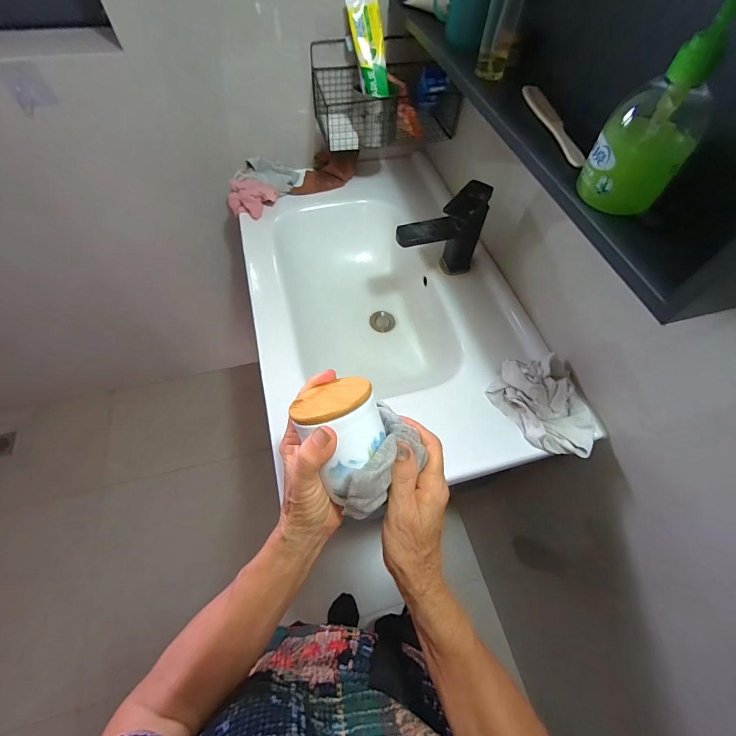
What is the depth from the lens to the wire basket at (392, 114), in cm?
70.9
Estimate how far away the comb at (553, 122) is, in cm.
41.5
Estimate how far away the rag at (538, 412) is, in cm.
52.8
